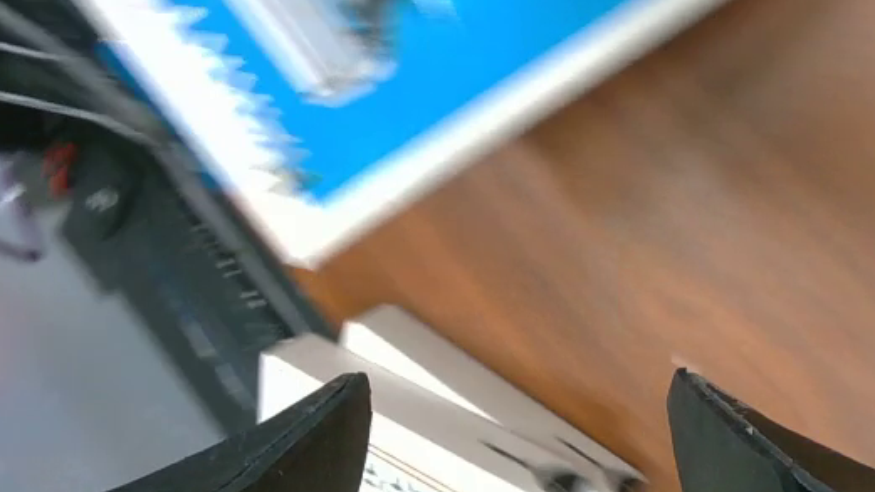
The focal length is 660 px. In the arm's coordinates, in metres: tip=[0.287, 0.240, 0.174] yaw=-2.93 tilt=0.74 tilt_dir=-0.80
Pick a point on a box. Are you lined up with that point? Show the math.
Box: pixel (429, 44)
Going straight down, the gripper lands at: (682, 258)
Gap right in the image ≈ -0.051 m
Gap up in the image ≈ 0.080 m
Image right, in the arm's axes = (cos(yaw), sin(yaw)) = (cos(-2.93), sin(-2.93)) = (-0.978, -0.210)
Image up, in the arm's axes = (-sin(yaw), cos(yaw)) = (0.210, -0.978)
Move = gap right × image right + gap up × image up = -0.051 × (-0.978, -0.210) + 0.080 × (0.210, -0.978) = (0.067, -0.068) m
Target = tip + move = (0.287, 0.240) + (0.067, -0.068) = (0.354, 0.172) m
Distance to move = √(0.067² + (-0.068)²) = 0.095 m
Lined up (within 0.02 m)? 0.095 ≥ 0.02, so no
